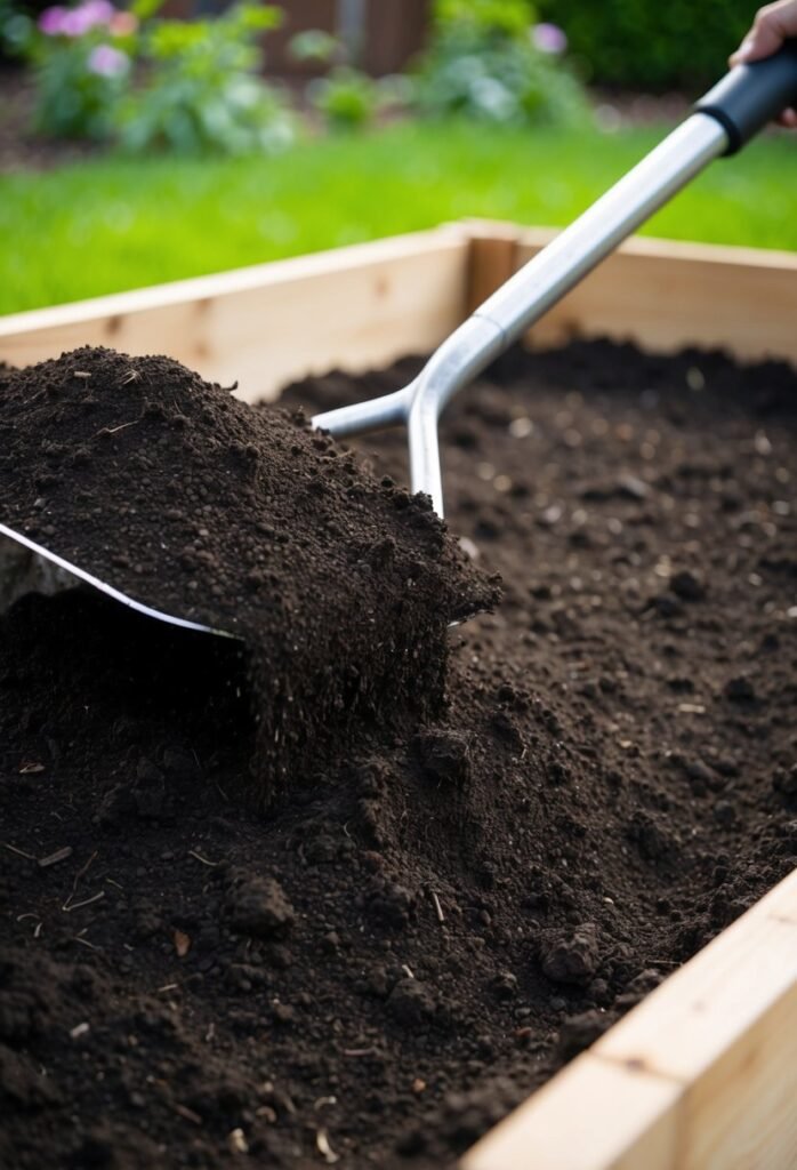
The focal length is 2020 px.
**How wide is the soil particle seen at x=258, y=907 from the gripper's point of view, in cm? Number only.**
3.1

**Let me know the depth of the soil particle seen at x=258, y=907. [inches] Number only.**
37.6

